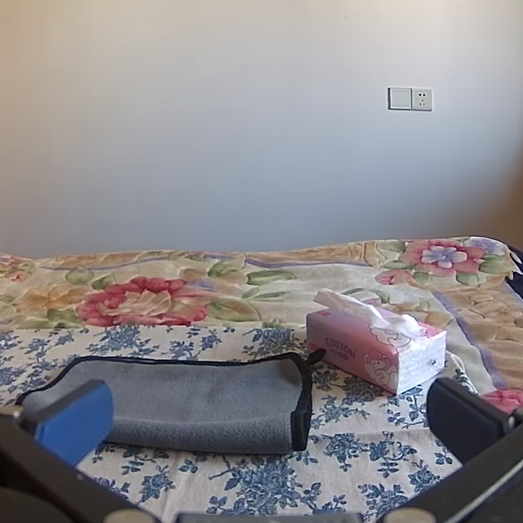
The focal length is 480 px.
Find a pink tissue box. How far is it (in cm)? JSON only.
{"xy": [376, 351], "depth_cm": 50.7}
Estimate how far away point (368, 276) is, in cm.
95.6
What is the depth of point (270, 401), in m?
0.482
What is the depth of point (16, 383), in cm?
52.6
